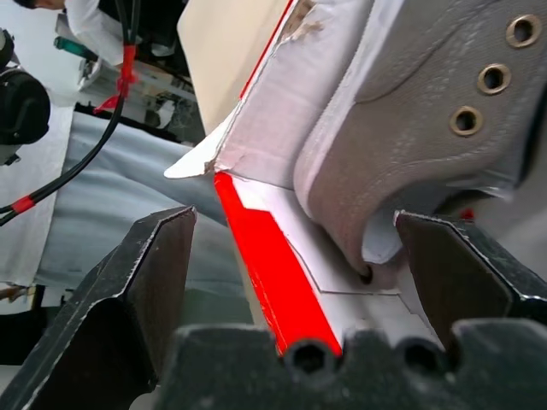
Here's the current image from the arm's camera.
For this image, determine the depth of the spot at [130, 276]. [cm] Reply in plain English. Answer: The range from the camera to the spot at [130, 276] is 6.1 cm.
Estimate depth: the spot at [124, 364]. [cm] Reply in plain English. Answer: The spot at [124, 364] has a depth from the camera of 6.2 cm.
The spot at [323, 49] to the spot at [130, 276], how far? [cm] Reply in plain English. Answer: Taking depth into account, the spot at [323, 49] and the spot at [130, 276] are 13.3 cm apart.
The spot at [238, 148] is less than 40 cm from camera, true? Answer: yes
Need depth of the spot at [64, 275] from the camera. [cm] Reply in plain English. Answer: Relative to the camera, the spot at [64, 275] sits at a depth of 58.3 cm.
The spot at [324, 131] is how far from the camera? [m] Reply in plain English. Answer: From the lens, the spot at [324, 131] is about 0.148 m away.
